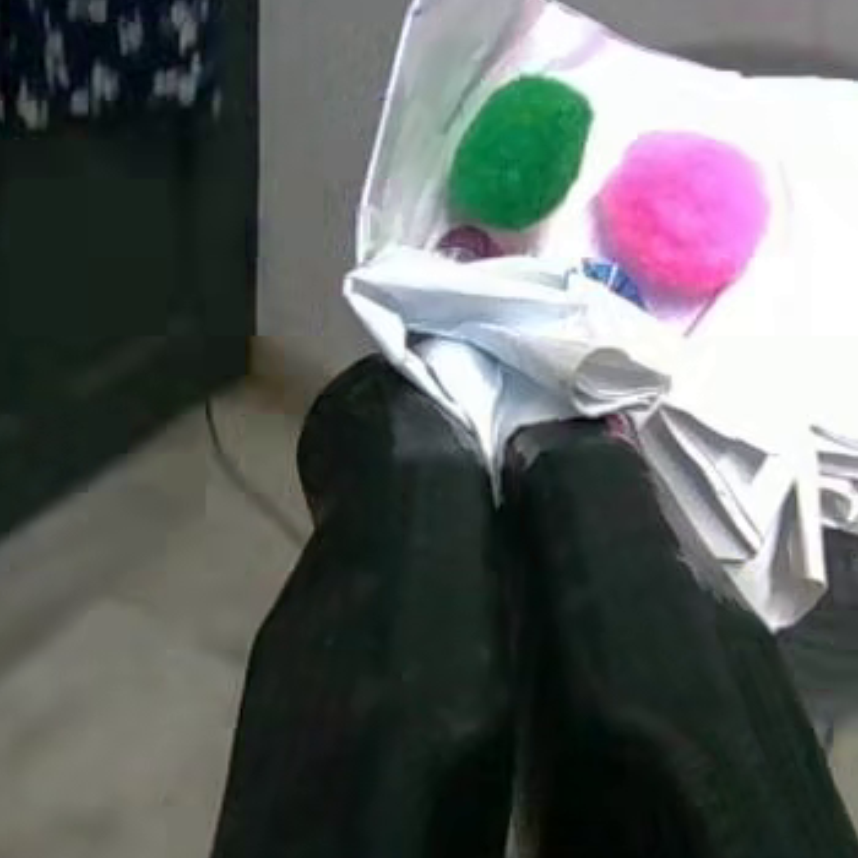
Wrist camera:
**Question:** The green pompom at (518, 155): how wide in millimetres? No need to be exact. Digits only.
**Answer:** 13

**Question:** i wonder if the pink pompom at (682, 204) is wider than 7.6 mm
Return a boolean.
**Answer:** True

